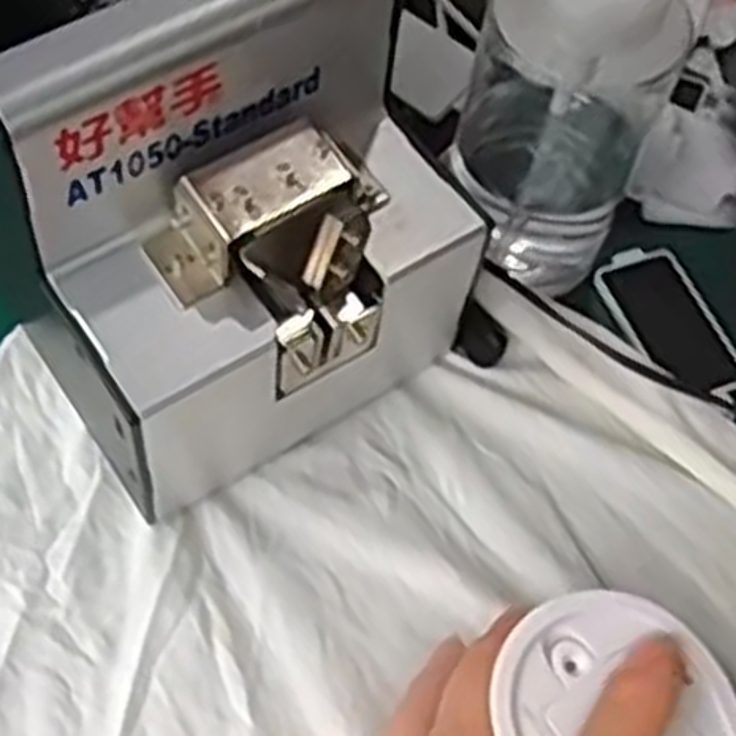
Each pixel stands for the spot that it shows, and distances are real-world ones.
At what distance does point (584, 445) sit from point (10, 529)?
0.195 meters

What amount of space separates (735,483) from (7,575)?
0.778ft

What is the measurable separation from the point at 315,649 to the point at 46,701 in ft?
0.275

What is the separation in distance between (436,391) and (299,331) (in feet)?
0.292

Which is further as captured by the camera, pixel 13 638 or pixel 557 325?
pixel 557 325

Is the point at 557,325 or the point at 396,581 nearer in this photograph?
the point at 396,581

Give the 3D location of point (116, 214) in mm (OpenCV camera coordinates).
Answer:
(-75, -46, 344)

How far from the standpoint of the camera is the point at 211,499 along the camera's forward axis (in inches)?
15.40

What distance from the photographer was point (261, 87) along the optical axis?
1.090 ft

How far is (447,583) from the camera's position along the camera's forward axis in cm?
38.1

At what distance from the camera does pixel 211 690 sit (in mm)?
360

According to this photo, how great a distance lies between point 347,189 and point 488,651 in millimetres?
135

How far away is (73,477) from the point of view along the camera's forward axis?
39.1cm

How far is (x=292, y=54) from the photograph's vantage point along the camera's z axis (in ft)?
1.081

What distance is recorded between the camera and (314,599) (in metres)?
0.378

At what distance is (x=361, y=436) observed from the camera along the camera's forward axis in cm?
40.8

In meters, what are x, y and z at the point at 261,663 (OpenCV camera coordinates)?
(-0.033, 0.092, 0.366)

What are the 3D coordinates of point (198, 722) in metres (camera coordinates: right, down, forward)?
(-0.051, 0.107, 0.355)

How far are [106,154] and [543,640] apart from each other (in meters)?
0.176

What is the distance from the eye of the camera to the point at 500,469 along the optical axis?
406 mm
